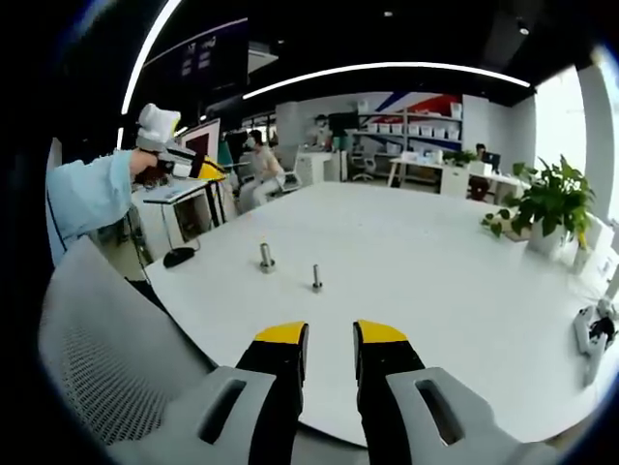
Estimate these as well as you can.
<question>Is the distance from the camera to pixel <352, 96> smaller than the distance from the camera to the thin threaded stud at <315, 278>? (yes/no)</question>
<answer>No.</answer>
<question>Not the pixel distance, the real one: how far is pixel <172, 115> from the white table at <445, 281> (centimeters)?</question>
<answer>62 centimeters.</answer>
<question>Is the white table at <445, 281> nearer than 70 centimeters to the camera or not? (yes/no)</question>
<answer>Yes.</answer>
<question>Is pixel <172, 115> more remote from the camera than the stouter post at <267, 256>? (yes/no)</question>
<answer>No.</answer>
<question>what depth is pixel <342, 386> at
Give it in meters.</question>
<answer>0.21 meters.</answer>
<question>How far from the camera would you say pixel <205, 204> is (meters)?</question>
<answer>2.01 meters.</answer>
